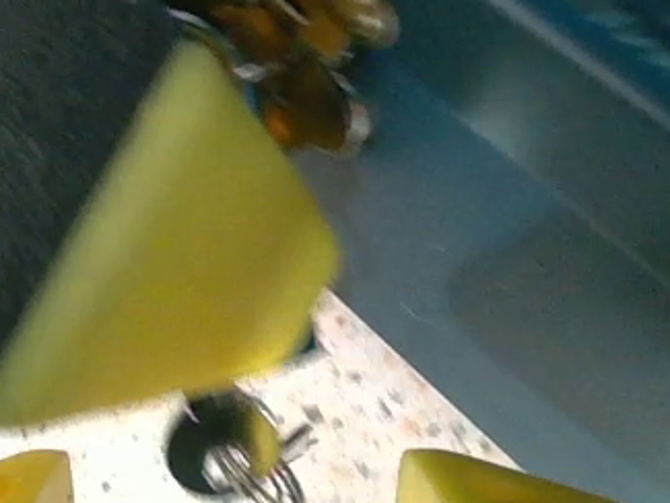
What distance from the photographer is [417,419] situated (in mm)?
176

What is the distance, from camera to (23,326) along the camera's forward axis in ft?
0.20

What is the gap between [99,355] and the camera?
0.210 ft

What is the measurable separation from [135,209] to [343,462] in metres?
0.13

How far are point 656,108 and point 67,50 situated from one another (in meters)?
0.04

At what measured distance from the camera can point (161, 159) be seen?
5.9 cm

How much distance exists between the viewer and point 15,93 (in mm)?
54

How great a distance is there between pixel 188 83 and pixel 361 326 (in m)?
0.12

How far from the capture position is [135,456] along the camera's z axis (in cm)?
18.4

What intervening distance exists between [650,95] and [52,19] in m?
0.04

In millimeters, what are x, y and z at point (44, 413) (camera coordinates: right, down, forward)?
(-23, 13, 63)

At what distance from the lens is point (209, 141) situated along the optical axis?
0.201ft

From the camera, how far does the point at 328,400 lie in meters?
0.18

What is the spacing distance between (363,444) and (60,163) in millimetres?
132

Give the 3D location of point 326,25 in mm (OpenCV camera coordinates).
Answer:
(-1, -23, 80)

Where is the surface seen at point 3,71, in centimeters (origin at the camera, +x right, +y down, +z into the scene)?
(-2.3, -1.3, 5.3)

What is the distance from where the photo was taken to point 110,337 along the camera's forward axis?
6.4cm
